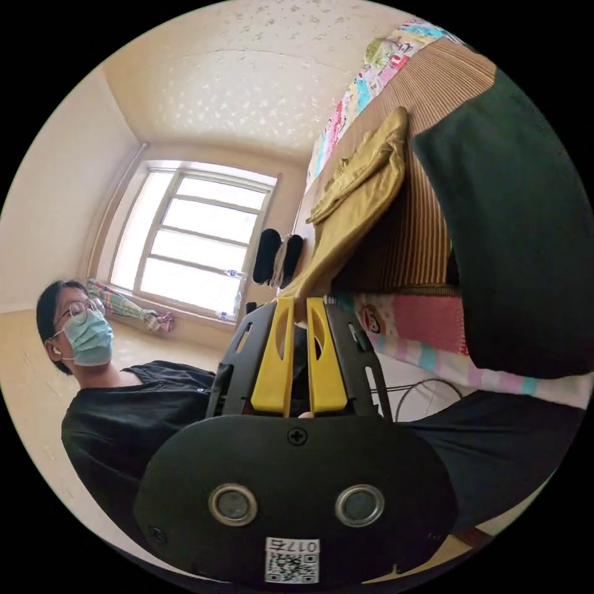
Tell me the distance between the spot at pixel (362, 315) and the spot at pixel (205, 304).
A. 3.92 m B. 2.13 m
B
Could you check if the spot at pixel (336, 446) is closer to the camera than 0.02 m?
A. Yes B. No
B
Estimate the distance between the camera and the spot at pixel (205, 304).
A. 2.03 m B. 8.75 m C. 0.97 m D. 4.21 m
A
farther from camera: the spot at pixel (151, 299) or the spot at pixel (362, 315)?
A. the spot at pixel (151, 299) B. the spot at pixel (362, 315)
A
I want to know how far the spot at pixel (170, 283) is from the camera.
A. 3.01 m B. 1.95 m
B
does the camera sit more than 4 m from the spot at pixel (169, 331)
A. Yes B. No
B
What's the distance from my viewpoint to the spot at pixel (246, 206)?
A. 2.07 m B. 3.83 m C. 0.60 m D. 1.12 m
A
